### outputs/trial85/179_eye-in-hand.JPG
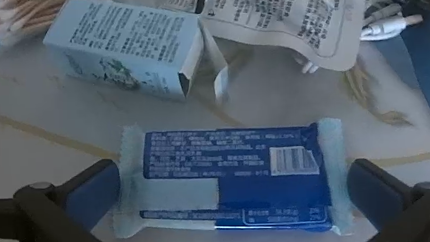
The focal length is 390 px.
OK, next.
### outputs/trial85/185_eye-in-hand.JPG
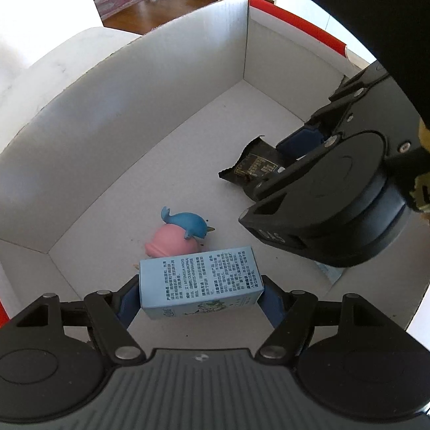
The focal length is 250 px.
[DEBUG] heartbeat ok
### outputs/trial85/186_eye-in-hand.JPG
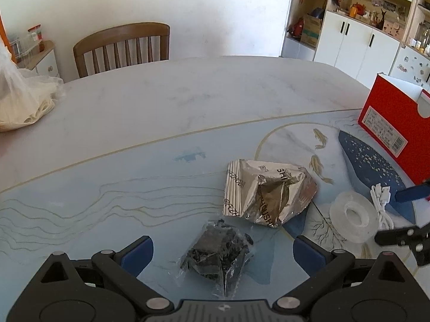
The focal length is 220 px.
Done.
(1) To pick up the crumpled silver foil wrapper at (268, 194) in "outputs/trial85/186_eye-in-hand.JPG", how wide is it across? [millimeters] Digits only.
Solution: 60
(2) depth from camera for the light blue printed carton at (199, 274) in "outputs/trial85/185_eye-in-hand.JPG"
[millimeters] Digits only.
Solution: 125
